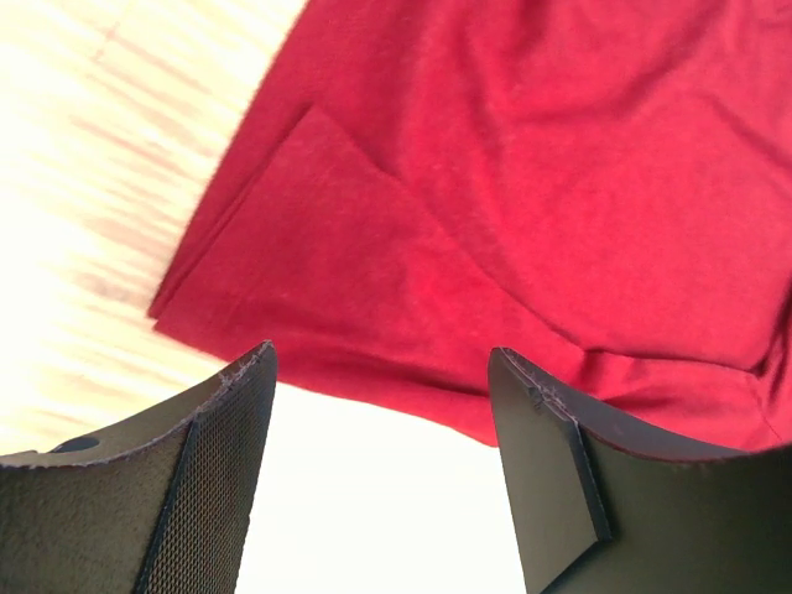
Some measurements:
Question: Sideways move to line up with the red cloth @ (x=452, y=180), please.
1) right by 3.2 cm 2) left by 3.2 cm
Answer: 1

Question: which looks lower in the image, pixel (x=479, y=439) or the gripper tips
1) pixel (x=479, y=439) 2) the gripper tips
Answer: 1

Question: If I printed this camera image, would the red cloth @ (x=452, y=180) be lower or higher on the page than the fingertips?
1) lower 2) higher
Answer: 2

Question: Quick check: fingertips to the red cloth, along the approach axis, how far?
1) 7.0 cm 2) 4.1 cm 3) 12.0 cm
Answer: 3

